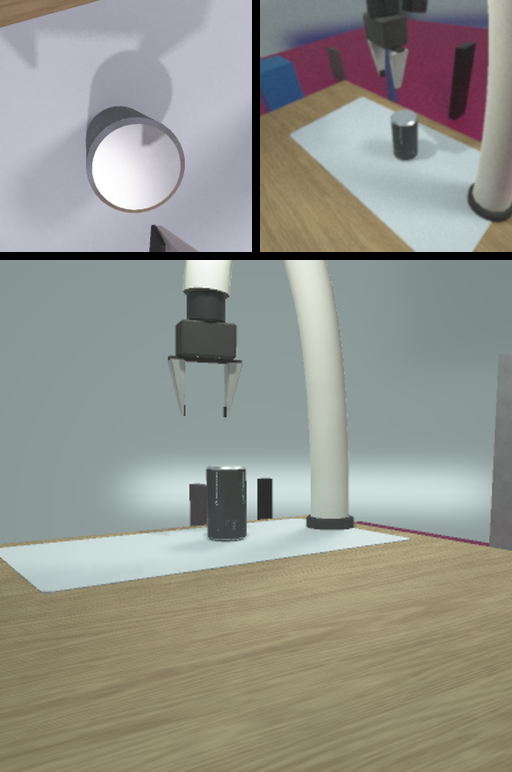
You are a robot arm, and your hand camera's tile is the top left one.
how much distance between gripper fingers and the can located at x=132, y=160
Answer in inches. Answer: 3.5 in
